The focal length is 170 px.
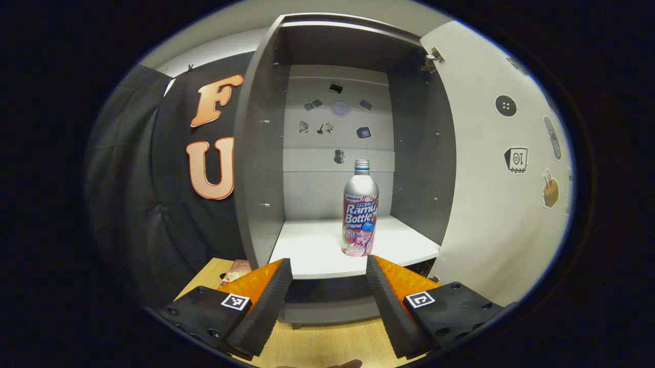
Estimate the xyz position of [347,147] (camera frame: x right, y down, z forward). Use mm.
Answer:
(64, -137, 493)

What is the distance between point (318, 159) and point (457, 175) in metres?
0.375

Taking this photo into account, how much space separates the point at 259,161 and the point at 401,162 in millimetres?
403

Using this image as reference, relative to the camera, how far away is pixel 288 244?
33.2 centimetres

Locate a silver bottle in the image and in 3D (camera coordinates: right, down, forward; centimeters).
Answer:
[361,214], at (5.6, 5.2, 25.9)

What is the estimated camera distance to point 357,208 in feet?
0.851

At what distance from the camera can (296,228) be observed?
1.411ft

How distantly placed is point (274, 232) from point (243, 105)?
28.3 centimetres

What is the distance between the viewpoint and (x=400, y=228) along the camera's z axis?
404 millimetres

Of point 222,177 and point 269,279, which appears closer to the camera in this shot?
point 269,279

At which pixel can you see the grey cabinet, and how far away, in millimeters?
[258,168], 239 millimeters

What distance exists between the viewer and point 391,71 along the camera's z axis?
416 mm

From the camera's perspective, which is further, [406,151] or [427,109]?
[406,151]

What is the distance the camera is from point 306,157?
481mm

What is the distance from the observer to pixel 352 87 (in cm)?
46.3

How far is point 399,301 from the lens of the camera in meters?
0.067

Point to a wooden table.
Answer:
(327,345)

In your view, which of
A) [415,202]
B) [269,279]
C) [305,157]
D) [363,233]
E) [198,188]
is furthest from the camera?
[198,188]

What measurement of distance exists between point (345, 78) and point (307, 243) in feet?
1.950

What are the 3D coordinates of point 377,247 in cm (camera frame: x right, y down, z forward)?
(10.9, 14.6, 31.2)
